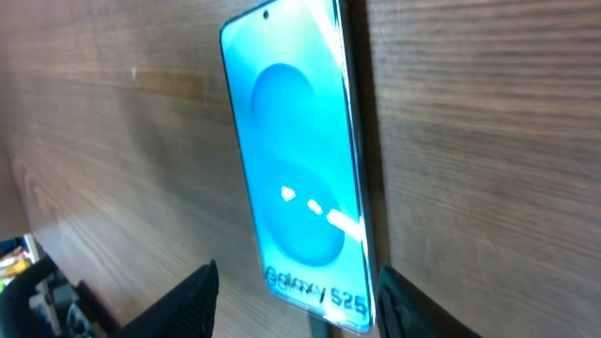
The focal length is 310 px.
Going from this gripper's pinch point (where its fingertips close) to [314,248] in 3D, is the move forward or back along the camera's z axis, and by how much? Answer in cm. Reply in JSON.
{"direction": "forward", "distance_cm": 4.6}

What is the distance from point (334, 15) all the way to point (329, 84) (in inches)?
0.92

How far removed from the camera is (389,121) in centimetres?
11.2

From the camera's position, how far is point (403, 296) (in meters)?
0.072

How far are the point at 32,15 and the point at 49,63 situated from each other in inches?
2.21

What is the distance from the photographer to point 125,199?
0.299 metres

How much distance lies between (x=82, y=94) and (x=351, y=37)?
308mm

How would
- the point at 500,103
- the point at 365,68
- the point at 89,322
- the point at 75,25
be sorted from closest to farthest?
the point at 500,103 < the point at 365,68 < the point at 75,25 < the point at 89,322

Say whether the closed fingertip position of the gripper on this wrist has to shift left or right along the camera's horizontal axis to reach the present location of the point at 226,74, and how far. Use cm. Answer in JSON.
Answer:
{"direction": "left", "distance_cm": 3.5}

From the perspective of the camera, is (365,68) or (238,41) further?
(238,41)

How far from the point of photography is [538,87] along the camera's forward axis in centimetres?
8.3

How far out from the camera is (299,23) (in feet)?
0.380

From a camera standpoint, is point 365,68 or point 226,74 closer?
point 365,68

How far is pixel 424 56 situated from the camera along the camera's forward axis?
10.0 cm

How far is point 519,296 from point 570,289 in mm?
14

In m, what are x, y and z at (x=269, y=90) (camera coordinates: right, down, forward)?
(-0.013, -0.034, 0.135)

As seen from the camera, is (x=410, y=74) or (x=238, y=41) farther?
(x=238, y=41)

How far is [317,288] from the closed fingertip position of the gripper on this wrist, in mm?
57

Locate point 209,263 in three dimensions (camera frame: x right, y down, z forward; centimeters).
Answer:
(-6.5, 7.0, 22.4)

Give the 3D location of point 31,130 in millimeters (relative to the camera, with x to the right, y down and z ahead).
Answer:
(-434, -61, 491)

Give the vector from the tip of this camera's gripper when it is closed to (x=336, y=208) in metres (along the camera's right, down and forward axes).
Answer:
(0.016, -0.018, 0.032)

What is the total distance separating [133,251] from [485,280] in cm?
32.8

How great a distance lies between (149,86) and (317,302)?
182mm

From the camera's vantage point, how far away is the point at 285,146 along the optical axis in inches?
5.37

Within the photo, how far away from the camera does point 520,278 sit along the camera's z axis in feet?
0.320

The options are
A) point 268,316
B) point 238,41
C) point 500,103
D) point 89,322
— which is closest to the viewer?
point 500,103

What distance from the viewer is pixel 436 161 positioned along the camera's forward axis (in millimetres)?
105
